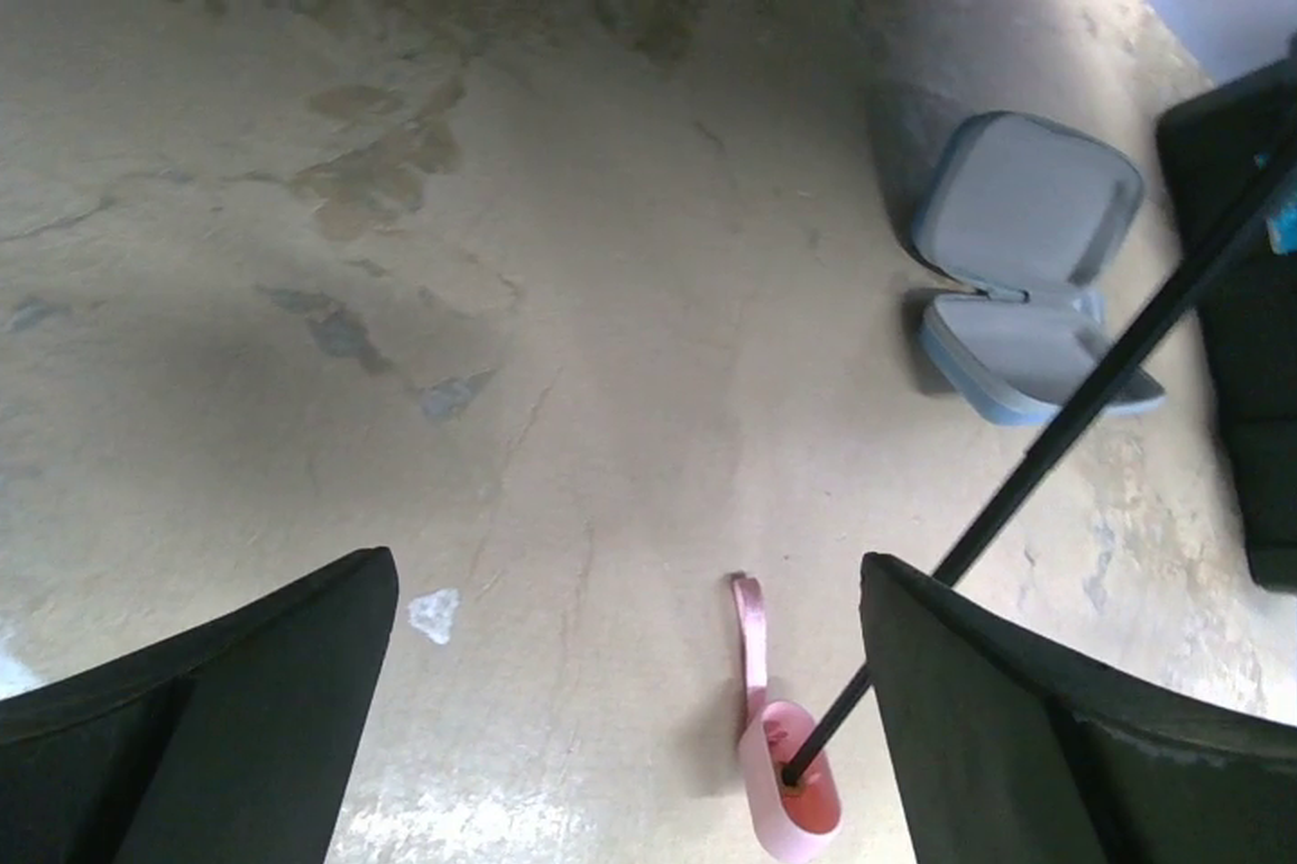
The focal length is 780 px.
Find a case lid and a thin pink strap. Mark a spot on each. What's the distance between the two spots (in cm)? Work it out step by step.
Case lid: at (1027, 215), depth: about 42.5 cm
Thin pink strap: at (745, 587), depth: about 31.3 cm
Offset across the image: about 24.6 cm
Depth offset = 42.5 - 31.3 = 11.2 cm
Straight-line distance = sqrt(offset across the image^2 + depth offset^2) = sqrt(24.6^2 + 11.2^2) = 27.0 cm
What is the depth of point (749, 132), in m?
0.343
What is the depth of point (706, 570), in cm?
31.1
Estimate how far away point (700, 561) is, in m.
0.310
